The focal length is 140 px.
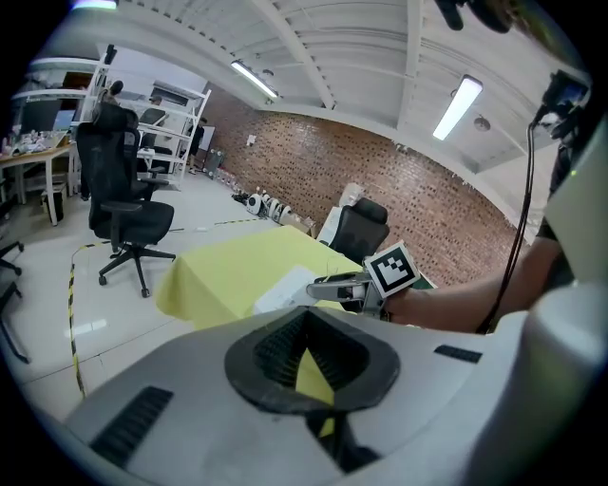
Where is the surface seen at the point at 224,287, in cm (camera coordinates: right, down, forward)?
(-18.4, 10.9, 29.4)

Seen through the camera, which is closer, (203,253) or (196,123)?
(203,253)

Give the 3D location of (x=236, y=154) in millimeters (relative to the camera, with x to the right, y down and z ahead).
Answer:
(-2003, -2480, 3566)

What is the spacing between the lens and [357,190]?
7.718 feet

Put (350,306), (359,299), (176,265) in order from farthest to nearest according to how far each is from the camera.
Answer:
1. (176,265)
2. (350,306)
3. (359,299)

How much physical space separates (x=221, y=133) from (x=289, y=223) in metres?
4.156

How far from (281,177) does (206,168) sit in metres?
2.852

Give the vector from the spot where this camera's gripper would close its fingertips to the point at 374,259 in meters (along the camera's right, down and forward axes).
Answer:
(0.095, -0.024, 0.090)

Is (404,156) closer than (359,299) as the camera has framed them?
No

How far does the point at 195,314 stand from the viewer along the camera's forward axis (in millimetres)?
327

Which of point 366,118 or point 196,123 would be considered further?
point 366,118

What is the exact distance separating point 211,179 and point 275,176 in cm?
216.4

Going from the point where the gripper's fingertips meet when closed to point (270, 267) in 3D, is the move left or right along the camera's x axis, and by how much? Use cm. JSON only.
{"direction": "left", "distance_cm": 11.5}

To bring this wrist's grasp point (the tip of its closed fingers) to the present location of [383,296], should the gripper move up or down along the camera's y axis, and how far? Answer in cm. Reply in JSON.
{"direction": "down", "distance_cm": 3.0}

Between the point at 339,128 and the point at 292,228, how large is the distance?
2.786 meters

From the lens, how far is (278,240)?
60.9 centimetres

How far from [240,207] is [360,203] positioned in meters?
2.472

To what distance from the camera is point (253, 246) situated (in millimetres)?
484

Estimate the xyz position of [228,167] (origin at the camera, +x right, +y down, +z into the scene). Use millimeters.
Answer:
(-2307, -2174, 3754)

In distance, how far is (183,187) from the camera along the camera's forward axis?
241.8 cm

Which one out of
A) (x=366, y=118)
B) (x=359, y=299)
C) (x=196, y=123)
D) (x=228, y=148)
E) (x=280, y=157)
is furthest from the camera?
(x=228, y=148)

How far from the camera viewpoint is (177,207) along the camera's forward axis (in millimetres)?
1751

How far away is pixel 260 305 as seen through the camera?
0.264 meters

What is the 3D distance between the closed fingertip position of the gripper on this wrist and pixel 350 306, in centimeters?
19.6

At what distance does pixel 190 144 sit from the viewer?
185.9cm

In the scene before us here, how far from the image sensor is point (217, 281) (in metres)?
0.295

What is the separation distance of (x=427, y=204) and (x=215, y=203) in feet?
12.766
